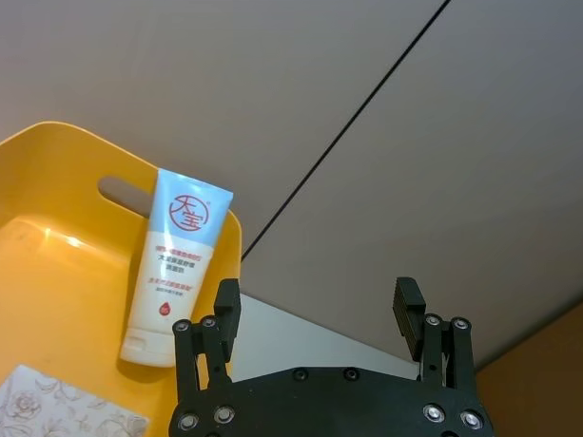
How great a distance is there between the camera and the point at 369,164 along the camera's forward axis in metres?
0.399

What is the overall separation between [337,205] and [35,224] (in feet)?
1.026

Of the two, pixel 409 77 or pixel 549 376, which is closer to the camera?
pixel 409 77

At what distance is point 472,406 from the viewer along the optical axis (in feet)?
0.356

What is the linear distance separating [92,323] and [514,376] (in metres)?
0.585

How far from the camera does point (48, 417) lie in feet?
0.783

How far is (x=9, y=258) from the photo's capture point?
1.110ft

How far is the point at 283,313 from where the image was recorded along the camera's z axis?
0.518 meters

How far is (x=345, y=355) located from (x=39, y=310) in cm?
37.9

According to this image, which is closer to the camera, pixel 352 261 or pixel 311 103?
pixel 311 103

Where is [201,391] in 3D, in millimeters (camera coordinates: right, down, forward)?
(-28, 54, 117)

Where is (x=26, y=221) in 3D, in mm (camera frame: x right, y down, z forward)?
(-261, 3, 367)

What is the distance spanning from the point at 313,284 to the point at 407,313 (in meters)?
0.348

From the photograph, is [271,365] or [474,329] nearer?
[271,365]

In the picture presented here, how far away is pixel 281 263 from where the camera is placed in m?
0.472

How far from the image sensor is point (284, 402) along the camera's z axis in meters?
0.111

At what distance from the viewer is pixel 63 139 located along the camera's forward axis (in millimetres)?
336

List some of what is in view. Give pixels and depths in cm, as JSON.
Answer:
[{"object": "flat patterned box", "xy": [67, 417], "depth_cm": 24.4}]
